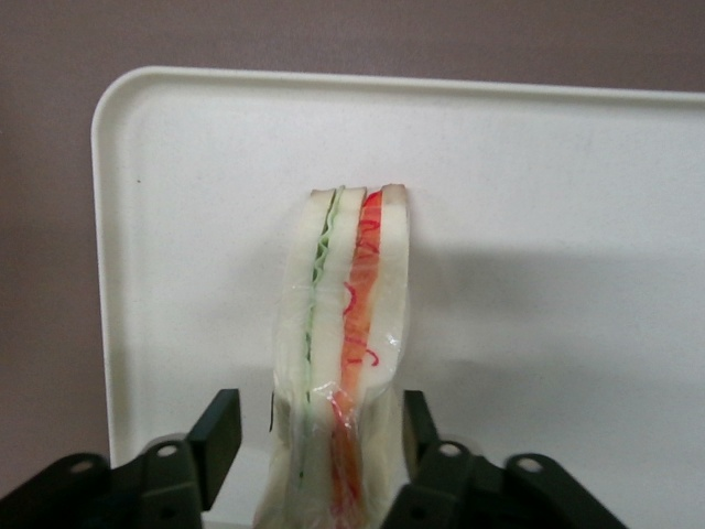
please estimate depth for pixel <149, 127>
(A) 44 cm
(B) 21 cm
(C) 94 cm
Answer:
(B) 21 cm
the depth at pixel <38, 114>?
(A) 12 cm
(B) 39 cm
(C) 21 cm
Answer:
(C) 21 cm
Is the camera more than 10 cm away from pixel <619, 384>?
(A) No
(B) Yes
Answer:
(B) Yes
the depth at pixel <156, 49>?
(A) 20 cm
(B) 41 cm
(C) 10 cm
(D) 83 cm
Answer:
(A) 20 cm
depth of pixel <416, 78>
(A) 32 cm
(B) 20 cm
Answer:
(B) 20 cm
